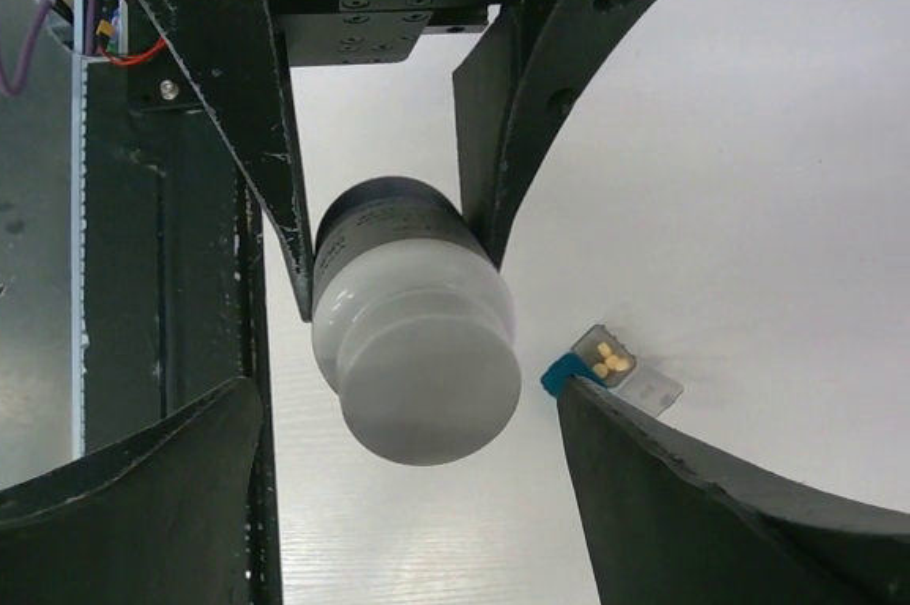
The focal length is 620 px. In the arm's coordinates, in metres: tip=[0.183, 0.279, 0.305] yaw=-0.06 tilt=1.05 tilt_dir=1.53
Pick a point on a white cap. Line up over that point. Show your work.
White cap: pixel (431, 396)
Spot straight below the gripper: (407, 390)
Gap right in the picture ≈ 0.006 m
Gap up in the picture ≈ -0.003 m
Picture right, in the arm's axes = (cos(yaw), sin(yaw)) = (cos(-0.06), sin(-0.06)) = (0.998, -0.060)
Picture up, in the arm's axes = (-sin(yaw), cos(yaw)) = (0.060, 0.998)
Move = gap right * picture right + gap up * picture up = 0.006 * (0.998, -0.060) + (-0.003) * (0.060, 0.998) = (0.006, -0.003) m
Goal = tip + move = (0.183, 0.279) + (0.006, -0.003) = (0.189, 0.276) m
Distance to move = sqrt(0.006^2 + (-0.003)^2) = 0.007 m
Lined up to begin with (within 0.02 m)? 0.007 < 0.02, so yes
